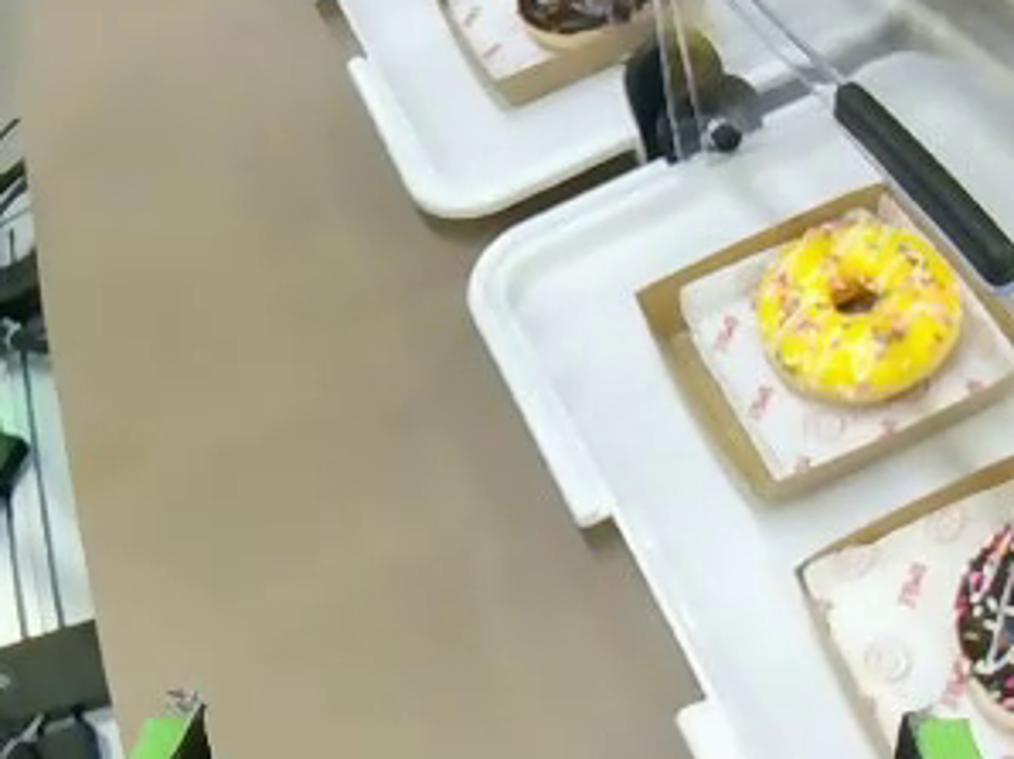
Would you be wrong to say the white tray @ column 791, row 757 is in neither the centre nor the left of the picture?
=> no
Scanning the photo from its right edge to its left, does the centre come after or before the yellow donut?
=> after
